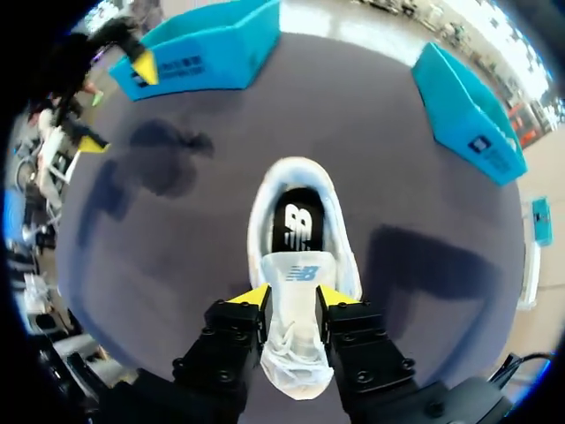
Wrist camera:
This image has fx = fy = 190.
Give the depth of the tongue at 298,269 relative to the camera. 5.4 in
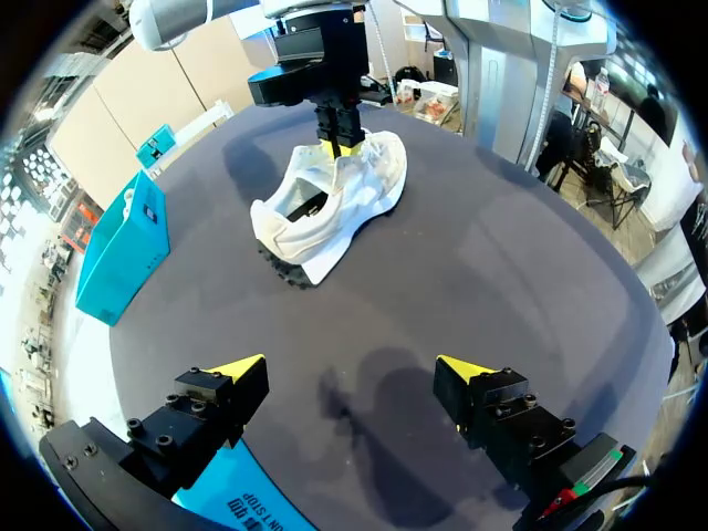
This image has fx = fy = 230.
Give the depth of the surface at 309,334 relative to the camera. 10.7 in
